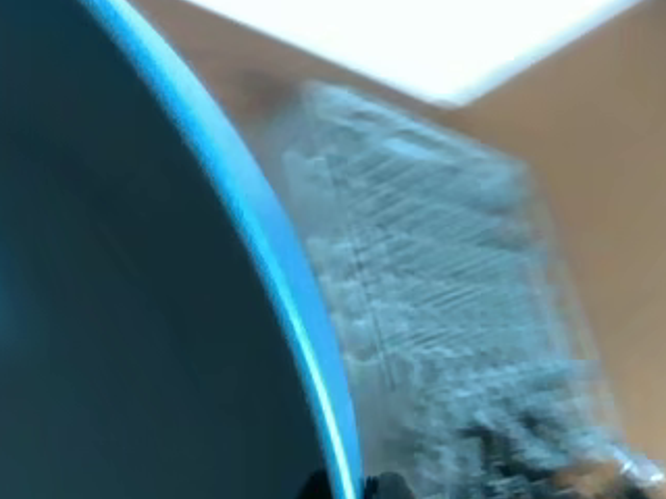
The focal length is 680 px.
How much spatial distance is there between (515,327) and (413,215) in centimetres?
22.3

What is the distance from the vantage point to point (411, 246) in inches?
30.96

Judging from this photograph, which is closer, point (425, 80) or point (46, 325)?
point (46, 325)

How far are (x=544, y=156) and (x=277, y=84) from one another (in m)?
0.507

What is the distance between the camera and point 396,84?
1082 millimetres

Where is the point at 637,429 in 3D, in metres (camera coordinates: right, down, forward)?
(0.467, 0.275, 1.008)

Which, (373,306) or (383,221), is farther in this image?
(383,221)

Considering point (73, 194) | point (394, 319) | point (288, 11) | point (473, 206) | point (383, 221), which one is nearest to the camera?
point (73, 194)

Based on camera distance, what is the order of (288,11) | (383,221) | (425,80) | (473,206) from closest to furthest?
1. (383,221)
2. (288,11)
3. (473,206)
4. (425,80)

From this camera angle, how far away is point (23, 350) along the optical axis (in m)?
0.121

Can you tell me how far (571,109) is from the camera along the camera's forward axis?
1091 mm

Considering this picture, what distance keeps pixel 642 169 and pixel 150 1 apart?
0.743 meters

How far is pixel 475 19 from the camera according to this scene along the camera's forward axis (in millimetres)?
976

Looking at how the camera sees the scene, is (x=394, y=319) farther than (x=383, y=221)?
No

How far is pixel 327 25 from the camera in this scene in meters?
0.880

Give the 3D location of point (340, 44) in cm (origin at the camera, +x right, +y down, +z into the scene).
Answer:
(1.1, -27.9, 93.1)

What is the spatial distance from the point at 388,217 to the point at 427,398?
0.211 metres

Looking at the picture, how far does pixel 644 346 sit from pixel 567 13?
52.3 cm

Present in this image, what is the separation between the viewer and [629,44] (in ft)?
3.410

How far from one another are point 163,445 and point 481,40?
1.014 metres

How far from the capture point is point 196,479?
0.373 feet

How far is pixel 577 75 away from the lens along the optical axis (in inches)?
42.77

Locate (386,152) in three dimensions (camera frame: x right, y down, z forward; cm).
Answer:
(6.6, -11.9, 83.6)
